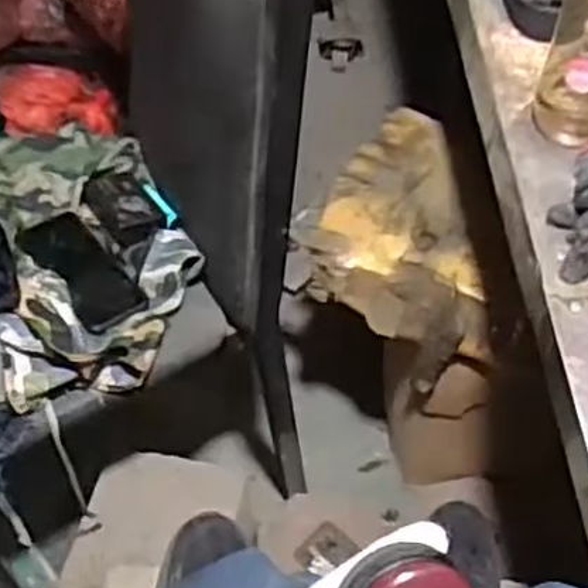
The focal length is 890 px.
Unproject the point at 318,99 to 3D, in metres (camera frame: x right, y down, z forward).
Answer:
(0.059, -0.430, 2.135)

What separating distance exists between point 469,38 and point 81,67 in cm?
81.0

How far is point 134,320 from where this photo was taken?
3.345 ft

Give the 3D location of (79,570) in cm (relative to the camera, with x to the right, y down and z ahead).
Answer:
(-27.2, 35.1, 110.4)

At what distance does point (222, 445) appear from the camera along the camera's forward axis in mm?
1502

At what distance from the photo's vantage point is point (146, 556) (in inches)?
43.18

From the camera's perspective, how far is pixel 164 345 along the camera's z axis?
40.91 inches

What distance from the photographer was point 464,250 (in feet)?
3.69

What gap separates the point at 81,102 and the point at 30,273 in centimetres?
63.0

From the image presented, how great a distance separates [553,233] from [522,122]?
0.14 meters

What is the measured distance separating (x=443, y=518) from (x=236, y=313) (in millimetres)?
334

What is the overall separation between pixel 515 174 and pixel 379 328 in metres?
0.37

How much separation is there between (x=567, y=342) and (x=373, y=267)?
1.459 ft

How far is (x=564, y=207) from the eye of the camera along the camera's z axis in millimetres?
770

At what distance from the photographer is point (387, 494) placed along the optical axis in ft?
4.60

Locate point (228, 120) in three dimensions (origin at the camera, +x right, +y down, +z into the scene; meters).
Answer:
(-0.062, -0.160, 0.896)

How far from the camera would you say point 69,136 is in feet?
3.83

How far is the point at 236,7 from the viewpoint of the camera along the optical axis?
0.82 m
